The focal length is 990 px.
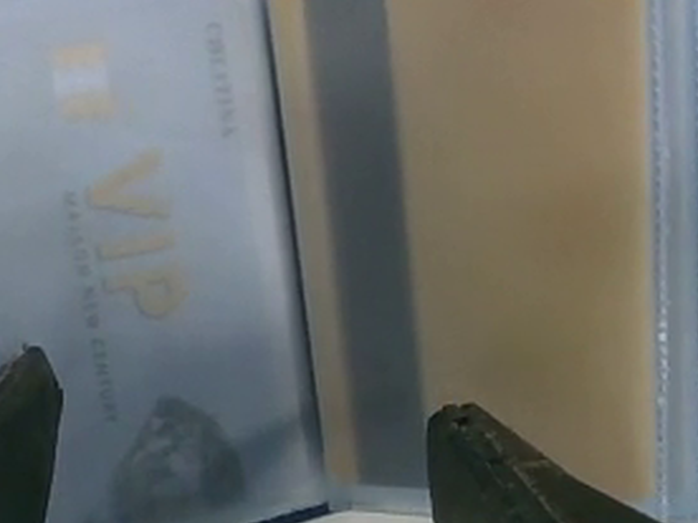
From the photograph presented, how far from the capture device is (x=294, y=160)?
0.519ft

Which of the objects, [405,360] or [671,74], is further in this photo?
[405,360]

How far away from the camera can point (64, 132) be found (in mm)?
152

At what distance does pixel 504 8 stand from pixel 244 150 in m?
0.05

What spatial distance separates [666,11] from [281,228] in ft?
0.21

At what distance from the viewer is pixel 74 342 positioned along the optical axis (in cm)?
15.6

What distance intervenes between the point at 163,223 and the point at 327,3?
4.2 centimetres

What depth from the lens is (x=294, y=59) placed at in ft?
0.51

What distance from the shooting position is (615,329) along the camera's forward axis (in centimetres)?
14.9

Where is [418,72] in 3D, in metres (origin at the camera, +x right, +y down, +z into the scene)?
(0.010, -0.028, 0.148)

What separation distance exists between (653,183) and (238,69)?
0.212 ft

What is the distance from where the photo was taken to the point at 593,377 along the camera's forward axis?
15.2 centimetres

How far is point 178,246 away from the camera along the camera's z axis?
0.518 feet

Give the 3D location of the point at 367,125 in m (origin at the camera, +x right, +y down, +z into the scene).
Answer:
(0.003, -0.021, 0.152)

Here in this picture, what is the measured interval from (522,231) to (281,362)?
46 millimetres

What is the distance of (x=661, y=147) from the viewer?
0.14 m

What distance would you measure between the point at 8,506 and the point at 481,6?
98 mm

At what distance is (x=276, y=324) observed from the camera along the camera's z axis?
165 mm

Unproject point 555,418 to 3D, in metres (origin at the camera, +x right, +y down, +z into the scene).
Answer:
(0.032, 0.024, 0.156)
